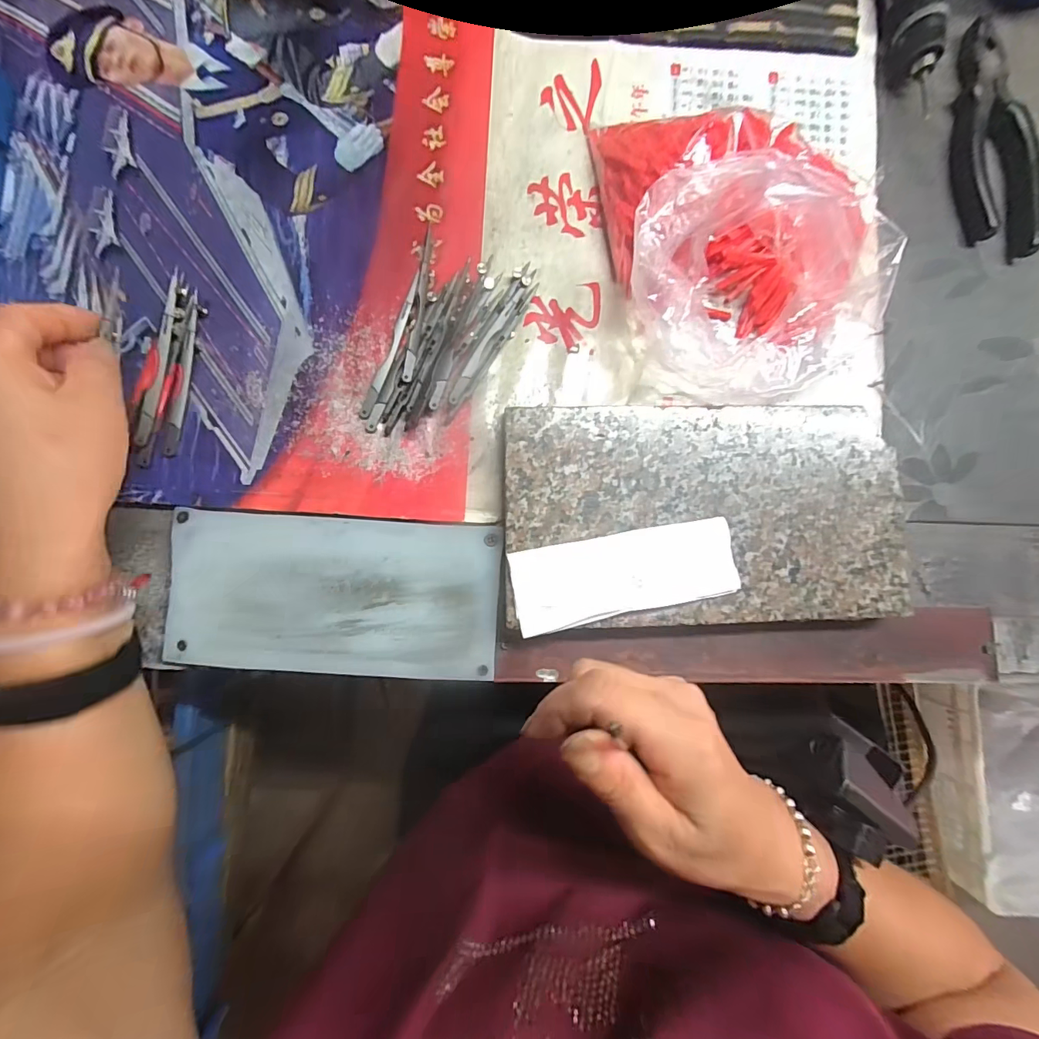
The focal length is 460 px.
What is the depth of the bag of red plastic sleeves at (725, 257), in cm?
28.1
